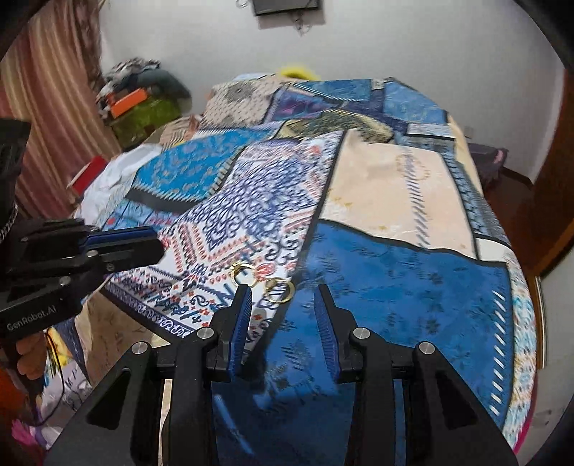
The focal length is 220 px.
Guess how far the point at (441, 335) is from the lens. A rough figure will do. It's about 11 centimetres away.
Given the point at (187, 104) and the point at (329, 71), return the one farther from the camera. The point at (187, 104) is farther.
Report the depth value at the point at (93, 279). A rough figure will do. 8 centimetres or so.
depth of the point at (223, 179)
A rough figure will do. Its depth is about 32 centimetres.
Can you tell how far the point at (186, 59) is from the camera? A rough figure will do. 116 centimetres.
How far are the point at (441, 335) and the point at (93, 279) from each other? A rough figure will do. About 22 centimetres, straight-line.
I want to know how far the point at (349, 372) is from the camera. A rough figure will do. Around 6 centimetres.
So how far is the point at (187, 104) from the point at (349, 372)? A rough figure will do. Approximately 201 centimetres.
